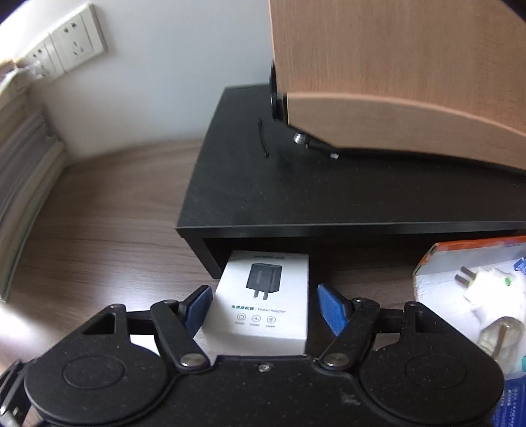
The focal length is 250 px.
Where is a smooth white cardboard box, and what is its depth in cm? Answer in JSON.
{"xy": [263, 305], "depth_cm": 11.7}
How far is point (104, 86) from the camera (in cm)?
24.4
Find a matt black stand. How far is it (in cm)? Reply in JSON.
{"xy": [328, 191], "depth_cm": 14.7}
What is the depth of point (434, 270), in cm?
17.3
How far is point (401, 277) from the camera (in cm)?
18.6
